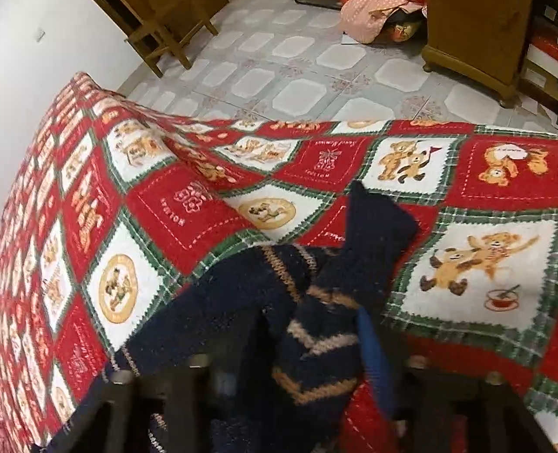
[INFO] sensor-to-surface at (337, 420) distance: 0.093 m.
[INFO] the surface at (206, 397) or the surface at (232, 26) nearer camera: The surface at (206, 397).
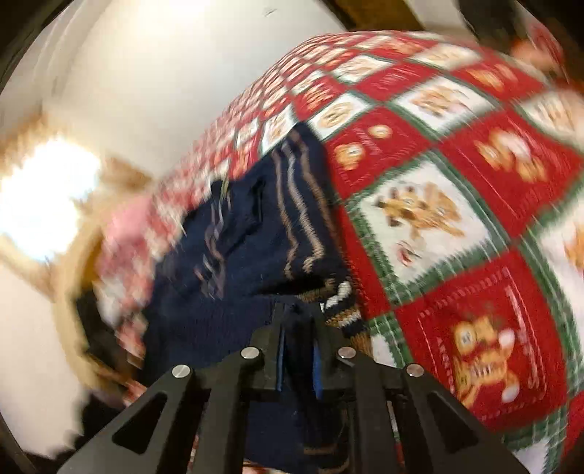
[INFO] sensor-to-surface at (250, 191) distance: 0.252 m.
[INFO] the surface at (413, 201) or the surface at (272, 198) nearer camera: The surface at (413, 201).
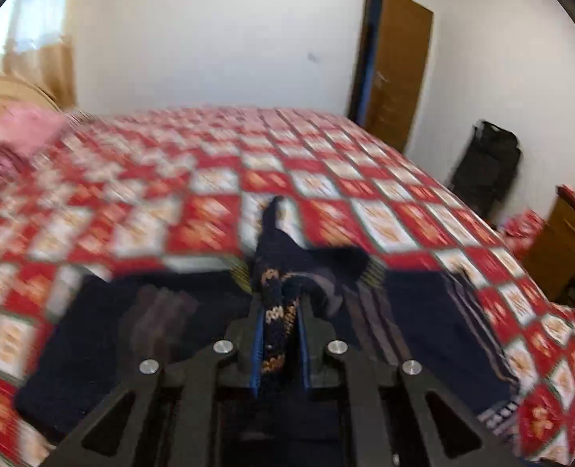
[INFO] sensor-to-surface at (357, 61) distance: 1.859 m.
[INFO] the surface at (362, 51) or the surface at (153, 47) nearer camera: The surface at (153, 47).
